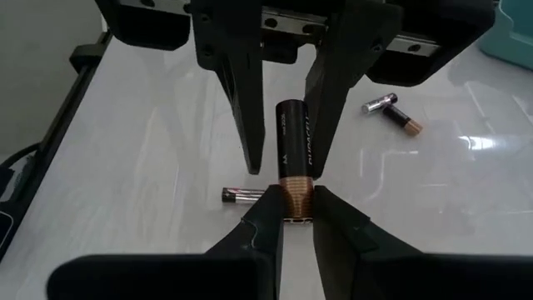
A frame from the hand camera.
Tell me how wide the black-and-copper AA battery near column 295, row 157 is. 0.013 m.
How far is the black-and-copper AA battery near column 295, row 157 from me, looking through this camera? 0.104 m.
Please estimate the real-world length of the black-and-copper AA battery near column 295, row 157, taking its longest visible dimension. 0.049 m.
